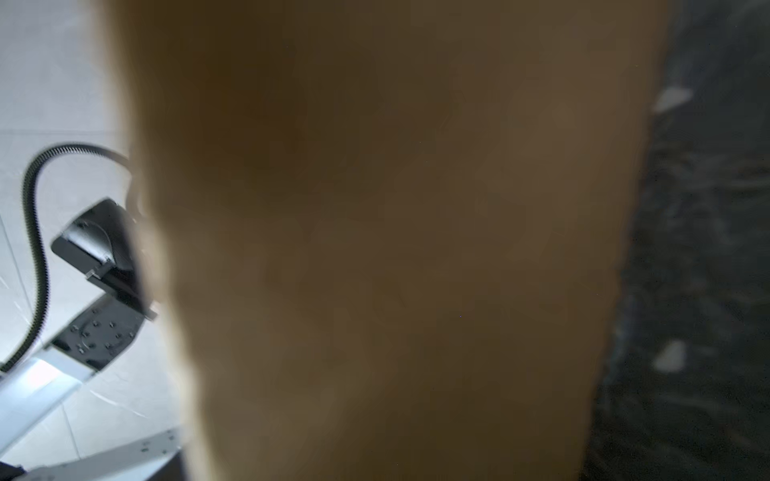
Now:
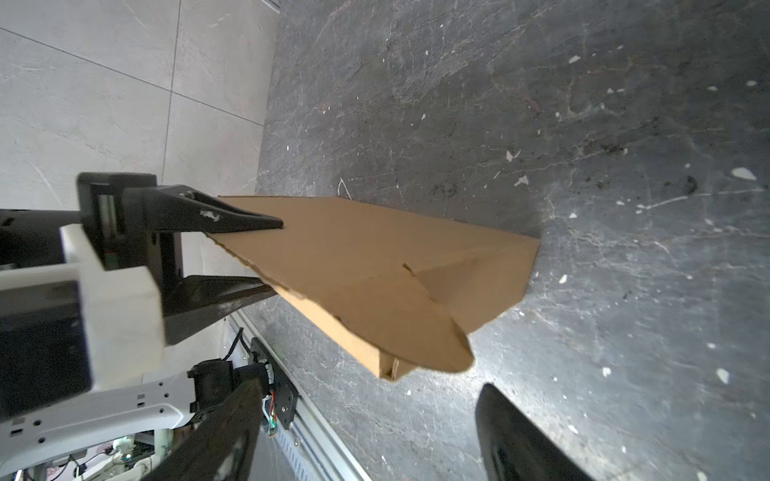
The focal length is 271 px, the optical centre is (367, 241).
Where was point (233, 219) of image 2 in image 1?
moved
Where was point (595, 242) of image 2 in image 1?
out of view
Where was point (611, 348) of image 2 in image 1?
out of view
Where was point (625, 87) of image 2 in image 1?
out of view
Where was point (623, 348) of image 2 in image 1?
out of view
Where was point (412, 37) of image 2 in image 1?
out of view
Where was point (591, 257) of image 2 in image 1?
out of view
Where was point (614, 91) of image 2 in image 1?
out of view
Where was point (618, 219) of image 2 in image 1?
out of view
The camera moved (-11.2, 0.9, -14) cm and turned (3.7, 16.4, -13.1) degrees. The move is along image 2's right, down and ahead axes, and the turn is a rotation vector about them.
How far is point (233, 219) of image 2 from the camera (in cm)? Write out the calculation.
Match in image 1: it moved, so can't triangulate
Estimated depth ≈ 17.4 cm
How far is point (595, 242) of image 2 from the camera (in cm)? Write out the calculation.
Match in image 1: out of view, so can't triangulate
Estimated depth ≈ 19.2 cm
